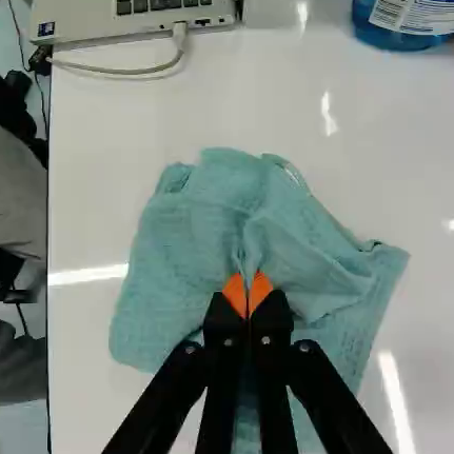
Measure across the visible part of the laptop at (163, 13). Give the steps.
Real size ≈ 22.2 cm
Edges: (32, 13), (242, 13)
Size in the image = 242 − 32 = 210 px
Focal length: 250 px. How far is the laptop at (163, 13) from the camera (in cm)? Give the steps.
Depth = focal length × real size ÷ size in the image = 250 × 22.2 ÷ 210 = 26.4 cm
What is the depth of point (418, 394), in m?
0.194
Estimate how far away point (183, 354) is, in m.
0.121
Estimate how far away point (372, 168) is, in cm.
23.7
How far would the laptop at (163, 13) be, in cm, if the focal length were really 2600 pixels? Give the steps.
Depth = focal length × real size ÷ size in the image = 2600 × 22.2 ÷ 210 = 274.9 cm
